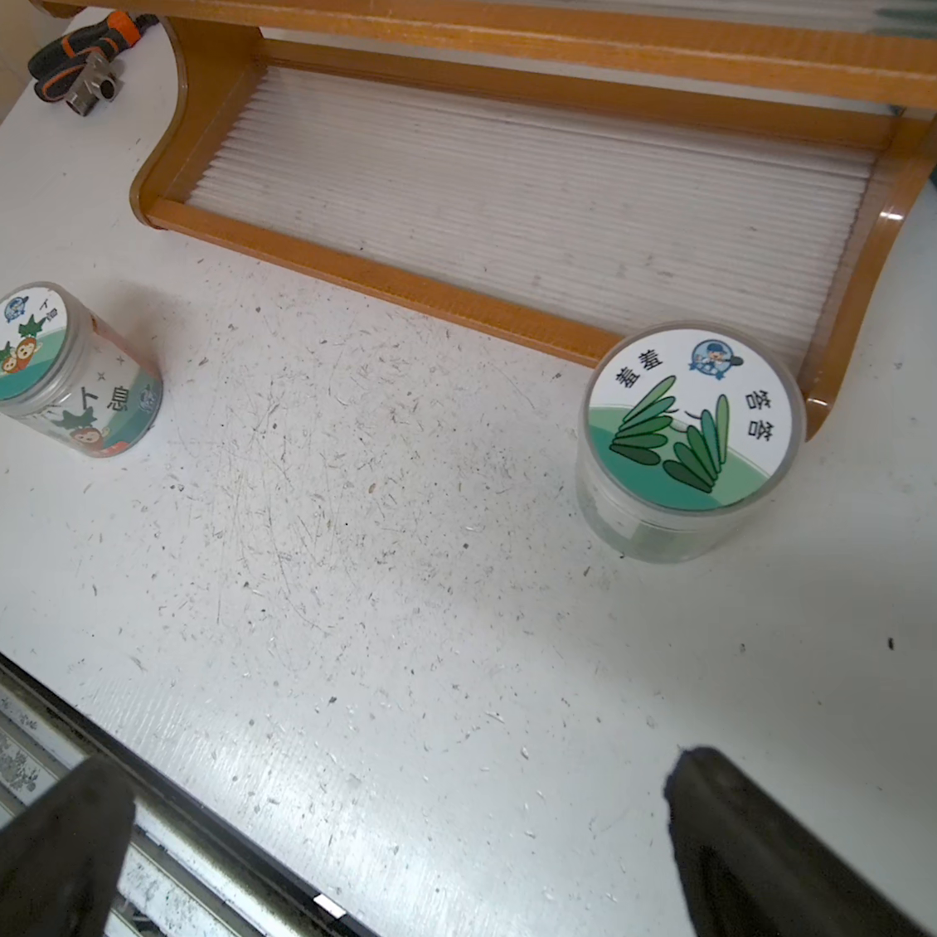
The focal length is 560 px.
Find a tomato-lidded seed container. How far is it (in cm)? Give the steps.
Pixel: (56, 371)
Edge pixels: (37, 429), (94, 315)
Apparent size = √((94 − 37)² + (429 − 315)²) = 127 px
Actual size ≈ 7.8 cm
Distance from the camera = focal length × actual size / apparent size = 560 × 7.8 / 127 = 34.4 cm
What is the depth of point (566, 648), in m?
0.293
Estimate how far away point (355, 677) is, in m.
0.317
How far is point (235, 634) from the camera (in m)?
0.344
